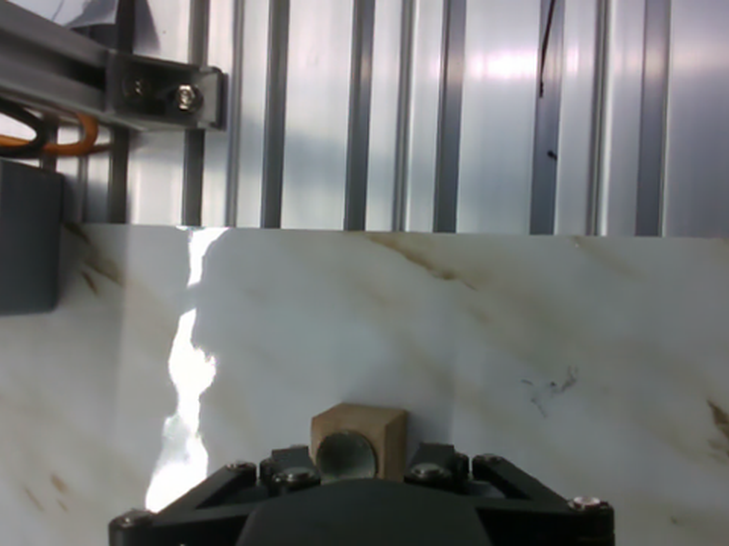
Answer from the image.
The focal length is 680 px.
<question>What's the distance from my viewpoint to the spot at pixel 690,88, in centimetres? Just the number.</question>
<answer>26.6</answer>
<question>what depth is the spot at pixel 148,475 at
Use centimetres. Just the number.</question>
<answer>32.6</answer>
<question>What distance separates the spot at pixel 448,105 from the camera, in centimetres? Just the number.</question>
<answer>29.3</answer>
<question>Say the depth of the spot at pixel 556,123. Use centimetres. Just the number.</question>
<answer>28.2</answer>
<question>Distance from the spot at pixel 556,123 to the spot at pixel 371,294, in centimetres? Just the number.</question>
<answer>10.6</answer>
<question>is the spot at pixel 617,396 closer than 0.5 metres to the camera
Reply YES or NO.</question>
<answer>YES.</answer>
